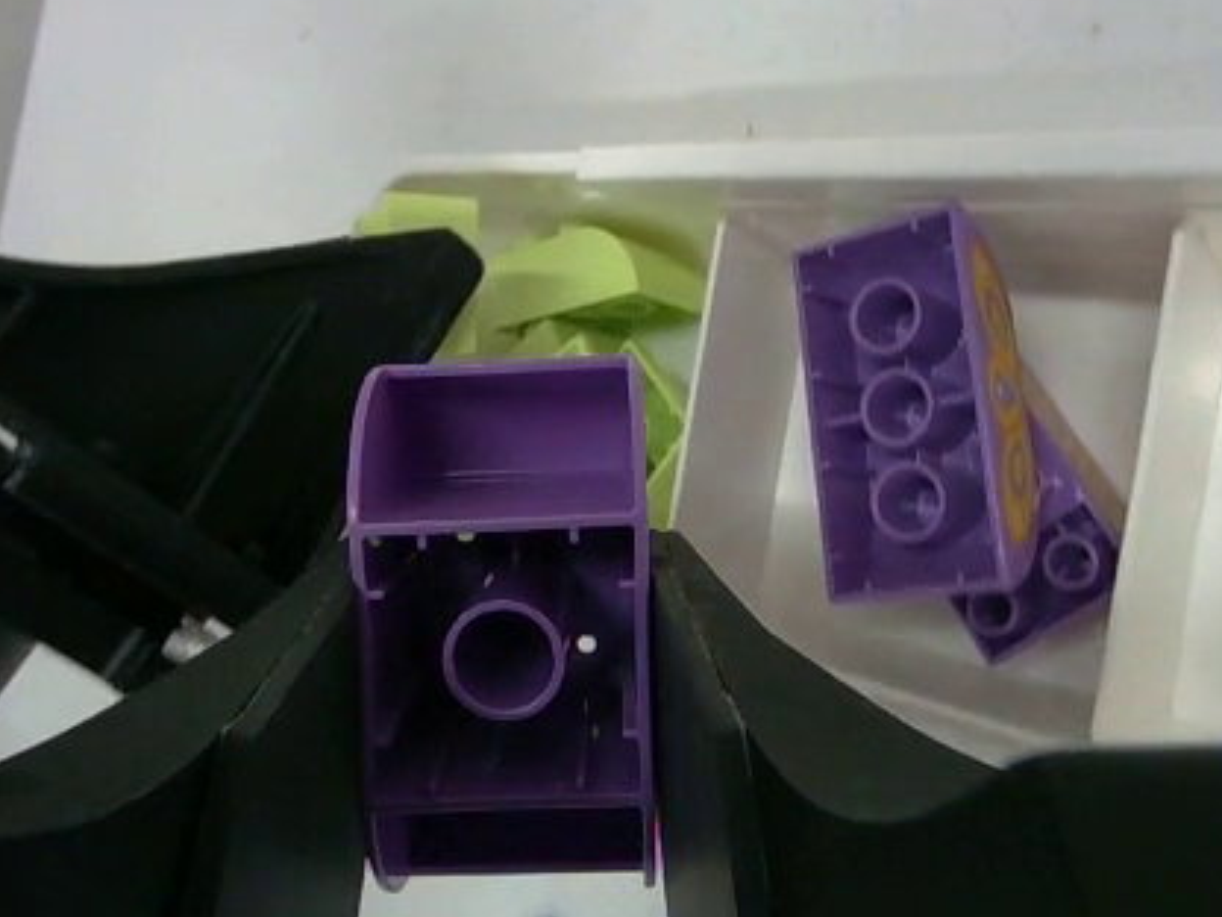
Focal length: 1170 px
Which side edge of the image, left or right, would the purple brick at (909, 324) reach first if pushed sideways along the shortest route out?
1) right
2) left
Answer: 1
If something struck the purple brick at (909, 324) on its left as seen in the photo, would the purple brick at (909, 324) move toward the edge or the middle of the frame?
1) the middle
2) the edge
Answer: 2
